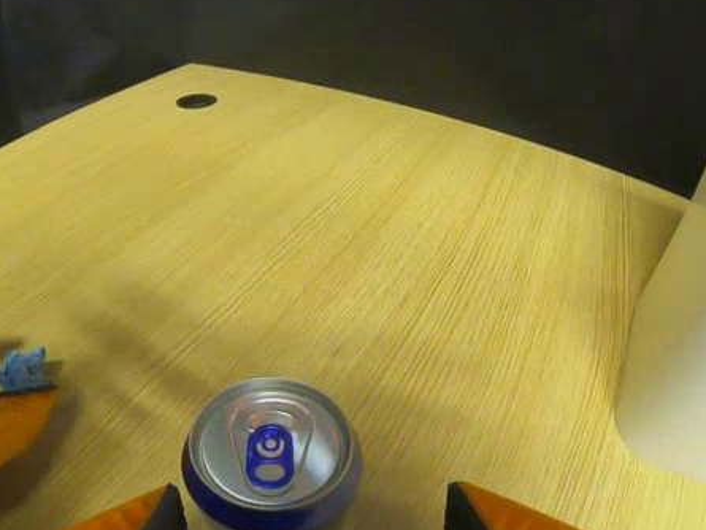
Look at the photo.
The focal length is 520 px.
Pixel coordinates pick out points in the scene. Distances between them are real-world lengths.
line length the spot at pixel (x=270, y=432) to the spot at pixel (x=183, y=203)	32.2 cm.
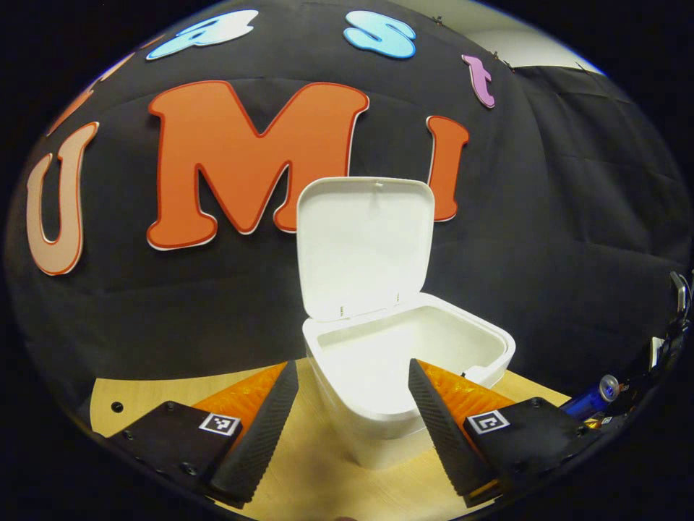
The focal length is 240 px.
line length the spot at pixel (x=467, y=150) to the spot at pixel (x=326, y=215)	53.8 cm.
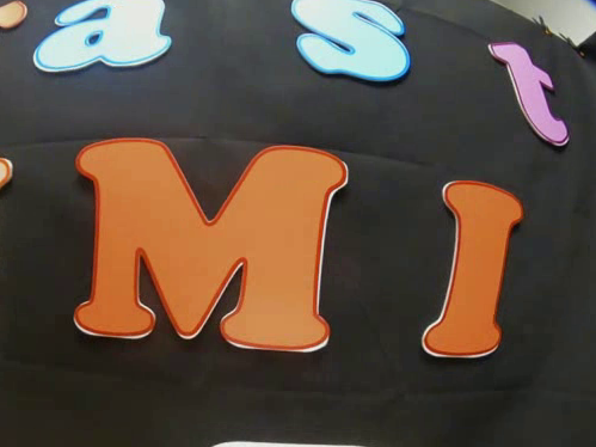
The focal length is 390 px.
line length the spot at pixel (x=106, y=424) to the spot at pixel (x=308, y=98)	66.1 cm.
